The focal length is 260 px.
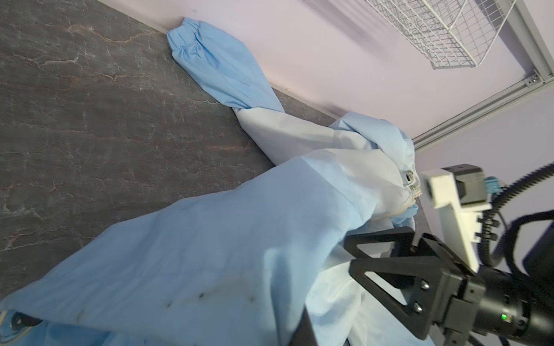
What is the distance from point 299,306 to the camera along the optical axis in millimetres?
84

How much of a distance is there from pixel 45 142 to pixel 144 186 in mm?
110

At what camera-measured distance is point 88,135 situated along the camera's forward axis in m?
0.304

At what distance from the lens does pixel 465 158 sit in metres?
0.781

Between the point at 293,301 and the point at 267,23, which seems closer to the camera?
the point at 293,301

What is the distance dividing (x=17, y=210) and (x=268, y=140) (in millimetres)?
333

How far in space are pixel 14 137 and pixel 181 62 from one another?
24.1cm

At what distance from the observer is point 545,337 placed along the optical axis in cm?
24.3

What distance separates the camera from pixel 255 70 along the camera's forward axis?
1.640ft

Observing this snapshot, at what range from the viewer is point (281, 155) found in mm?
468

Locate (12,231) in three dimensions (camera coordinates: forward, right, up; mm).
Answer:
(235, -246, -50)

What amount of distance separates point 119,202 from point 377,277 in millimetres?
306

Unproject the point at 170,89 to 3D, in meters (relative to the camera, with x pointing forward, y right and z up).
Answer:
(0.403, -0.172, 0.127)

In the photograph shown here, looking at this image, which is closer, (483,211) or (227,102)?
(483,211)

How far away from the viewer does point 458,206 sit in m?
0.244

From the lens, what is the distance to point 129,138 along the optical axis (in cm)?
33.3

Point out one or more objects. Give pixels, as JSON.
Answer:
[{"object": "blue fabric", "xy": [215, 248]}]

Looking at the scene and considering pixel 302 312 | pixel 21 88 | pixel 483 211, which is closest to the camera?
pixel 302 312
